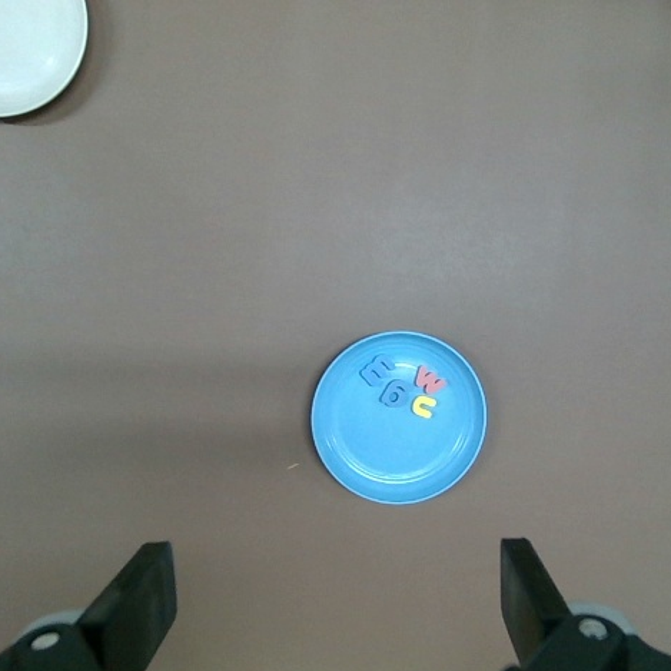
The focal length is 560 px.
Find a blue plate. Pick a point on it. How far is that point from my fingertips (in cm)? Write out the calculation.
Where the fingertips would meet: pixel (338, 547), depth ≈ 16.4 cm
Blue plate: pixel (398, 408), depth ≈ 63.9 cm
Ahead = object depth − fingertip depth = 63.9 − 16.4 = 47.5 cm
Right of the fingertips ≈ 3.8 cm
Down from the fingertips ≈ 1.3 cm
Distance = √(ahead² + right² + down²) = √(47.5² + 3.8² + 1.3²) = 47.7 cm
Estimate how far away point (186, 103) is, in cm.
60.3
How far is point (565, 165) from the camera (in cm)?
63.1
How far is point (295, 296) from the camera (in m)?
0.627
